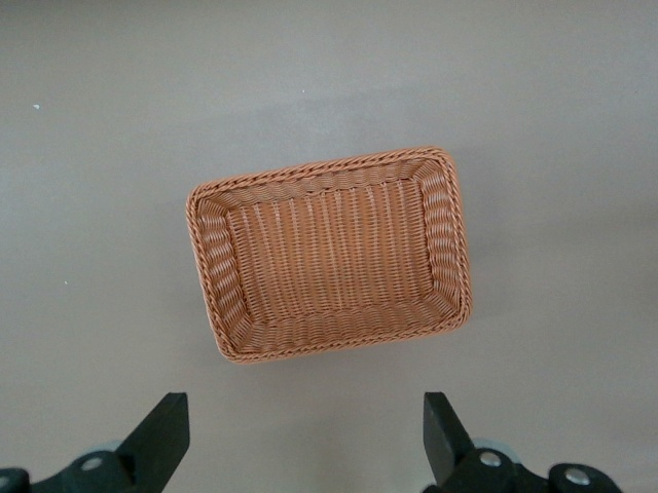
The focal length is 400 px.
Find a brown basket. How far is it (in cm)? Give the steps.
Location: (336, 254)
Endpoints: (199, 276), (463, 234)
Size in pixels = sqrt((463 - 199)^2 + (276 - 234)^2) = 267 px
Physical size: about 33.9 cm
Depth = focal length * physical size / size in pixels = 400 * 33.9 / 267 = 50.8 cm
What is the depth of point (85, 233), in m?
0.56
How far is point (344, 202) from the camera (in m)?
0.55
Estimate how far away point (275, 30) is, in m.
0.52
